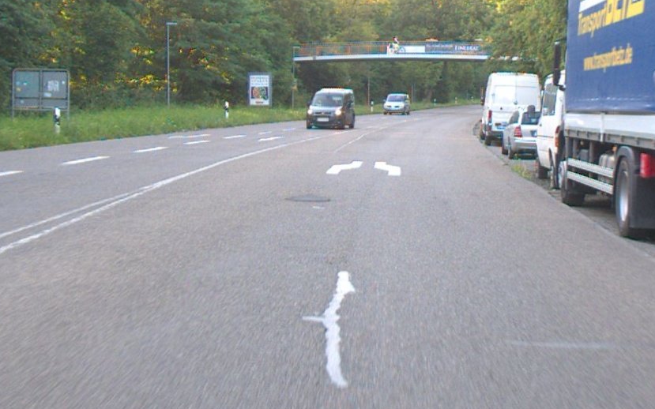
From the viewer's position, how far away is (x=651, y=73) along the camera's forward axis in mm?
13749

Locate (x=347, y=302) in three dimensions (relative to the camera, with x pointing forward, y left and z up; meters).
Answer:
(9.59, -0.15, -0.69)

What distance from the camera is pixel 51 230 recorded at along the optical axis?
14.2 metres

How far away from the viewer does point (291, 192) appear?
20.2 meters

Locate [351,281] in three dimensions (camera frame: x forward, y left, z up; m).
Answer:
(10.76, -0.21, -0.61)

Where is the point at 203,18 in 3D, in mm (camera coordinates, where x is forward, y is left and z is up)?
(77003, 7497, 10708)

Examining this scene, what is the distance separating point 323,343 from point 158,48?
7276cm

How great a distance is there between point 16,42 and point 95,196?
1265 inches

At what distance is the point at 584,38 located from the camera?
61.4 ft

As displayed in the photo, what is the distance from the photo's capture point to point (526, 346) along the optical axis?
8071 millimetres

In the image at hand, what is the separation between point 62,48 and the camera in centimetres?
5766

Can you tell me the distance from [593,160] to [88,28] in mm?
45545

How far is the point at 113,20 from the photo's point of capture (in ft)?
198

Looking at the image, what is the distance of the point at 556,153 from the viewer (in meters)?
25.1

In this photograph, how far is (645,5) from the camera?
575 inches
